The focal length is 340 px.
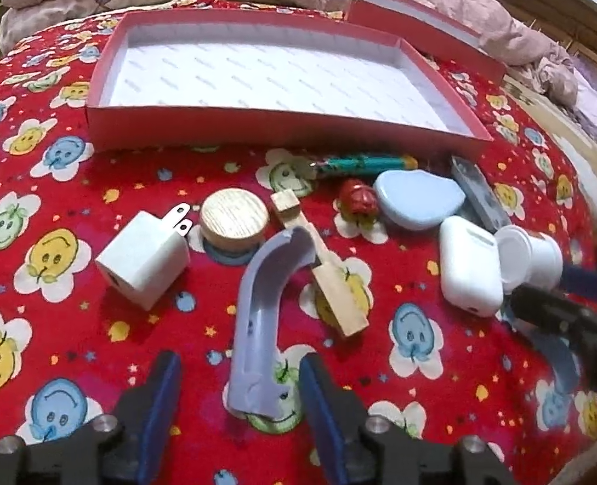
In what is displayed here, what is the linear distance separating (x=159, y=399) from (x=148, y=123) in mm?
136

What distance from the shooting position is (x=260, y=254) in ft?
0.416

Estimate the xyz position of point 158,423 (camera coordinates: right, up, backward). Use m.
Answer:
(-0.034, -0.046, -0.071)

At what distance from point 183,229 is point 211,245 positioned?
15 millimetres

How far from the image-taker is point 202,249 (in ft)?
0.481

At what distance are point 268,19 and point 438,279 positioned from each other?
25.4cm

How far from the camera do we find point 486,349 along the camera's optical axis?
15.8 centimetres

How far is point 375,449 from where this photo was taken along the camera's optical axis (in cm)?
6.6

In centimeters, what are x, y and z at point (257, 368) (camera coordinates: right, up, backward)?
(-1.4, -4.6, -11.5)

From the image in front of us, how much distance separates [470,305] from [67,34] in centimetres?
57.6

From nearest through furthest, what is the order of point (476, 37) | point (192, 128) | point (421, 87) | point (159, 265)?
point (159, 265) < point (192, 128) < point (421, 87) < point (476, 37)

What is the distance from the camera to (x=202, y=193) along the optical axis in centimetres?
16.4

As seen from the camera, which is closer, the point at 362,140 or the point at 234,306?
the point at 234,306

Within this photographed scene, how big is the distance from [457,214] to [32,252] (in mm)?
245

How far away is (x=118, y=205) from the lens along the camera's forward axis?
14.9 centimetres

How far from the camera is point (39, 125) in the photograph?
0.545 feet

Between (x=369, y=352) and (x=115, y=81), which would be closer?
(x=369, y=352)

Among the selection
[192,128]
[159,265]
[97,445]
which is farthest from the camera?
[192,128]

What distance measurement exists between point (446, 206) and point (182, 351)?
166mm

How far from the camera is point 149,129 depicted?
15.8 cm

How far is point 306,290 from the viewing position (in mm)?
148

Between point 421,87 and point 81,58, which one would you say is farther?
point 421,87

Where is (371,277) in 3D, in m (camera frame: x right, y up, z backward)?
(0.036, -0.016, -0.161)
